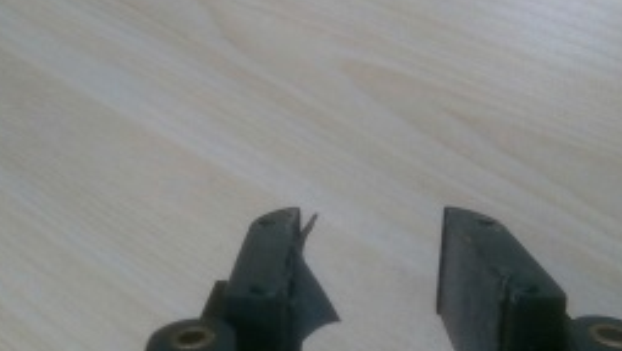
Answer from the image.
<question>Is point (x=596, y=74) or is point (x=328, y=308) the farther one from the camera?</question>
<answer>Point (x=596, y=74)</answer>
<question>Is point (x=489, y=188) or is point (x=457, y=225) the farther one from the camera?</question>
<answer>Point (x=489, y=188)</answer>
<question>Can you tell if point (x=615, y=164) is more than 8 centimetres away from the camera? True or false?</question>
<answer>True</answer>
<question>Give the 3D distance separating point (x=457, y=225) and point (x=328, y=308). (in cm) Roughly is fine. Say it as you would aloud.</question>
<answer>Ten centimetres</answer>
<question>Distance between point (x=615, y=164) and point (x=596, y=74) please
(in cm) Roughly is fine. Say it as you would aloud.</question>
<answer>Four centimetres</answer>
<question>Estimate the distance that separates point (x=384, y=225) and point (x=489, y=188). (in cm) Roughly is fine. Say it as you would aloud.</question>
<answer>Four centimetres</answer>
<question>Checking: how far is point (x=384, y=225) from my camera right now, in cm? Roughly is fine. Say it as you would aloud.</question>
<answer>Eighteen centimetres</answer>
